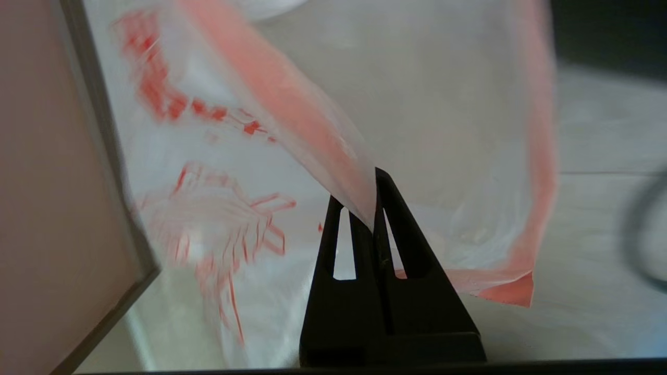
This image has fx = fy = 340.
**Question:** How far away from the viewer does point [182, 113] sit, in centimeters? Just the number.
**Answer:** 47.4

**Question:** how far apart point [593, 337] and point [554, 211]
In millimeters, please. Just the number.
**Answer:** 283

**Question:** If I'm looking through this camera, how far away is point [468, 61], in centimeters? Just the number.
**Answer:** 45.8

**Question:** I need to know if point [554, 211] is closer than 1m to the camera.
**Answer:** Yes.

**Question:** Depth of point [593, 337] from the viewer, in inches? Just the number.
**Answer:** 24.4

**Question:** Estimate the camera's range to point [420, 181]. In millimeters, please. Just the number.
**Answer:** 520

